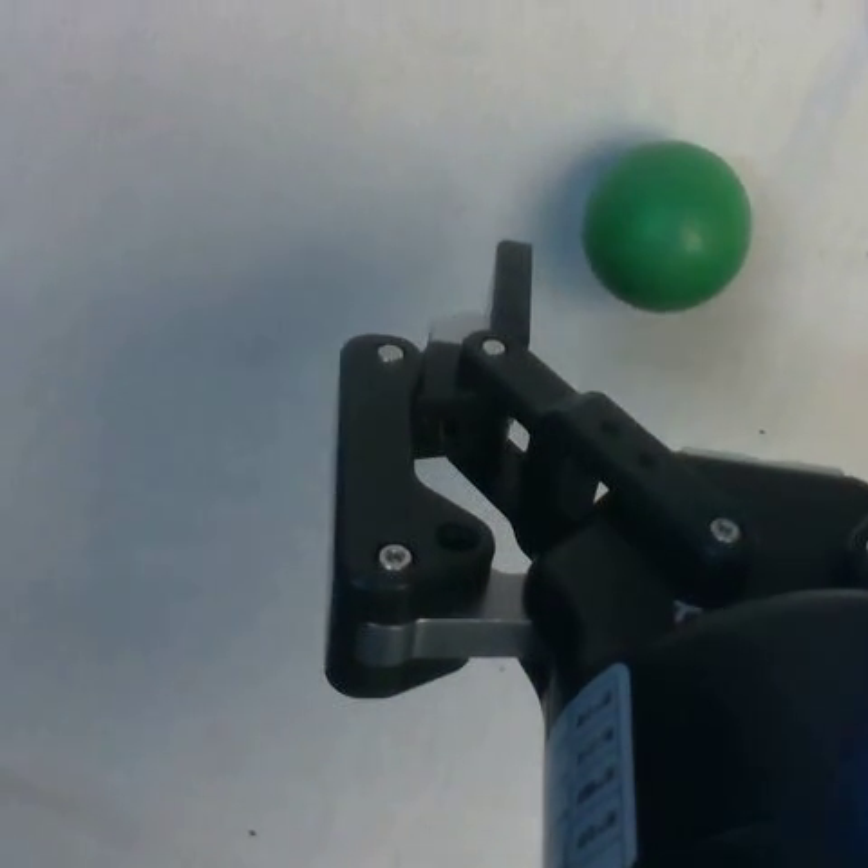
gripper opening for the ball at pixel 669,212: 42mm.
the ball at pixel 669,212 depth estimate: 265mm.
